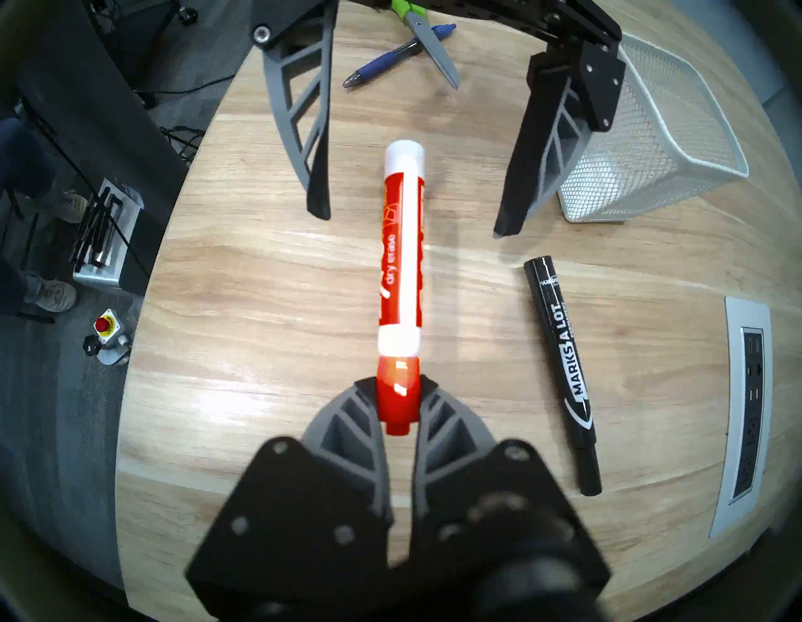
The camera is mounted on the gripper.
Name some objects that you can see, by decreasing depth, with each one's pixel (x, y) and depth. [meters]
1. green scissors: [413, 15], 0.242 m
2. blue pen: [378, 65], 0.229 m
3. black marker: [541, 276], 0.198 m

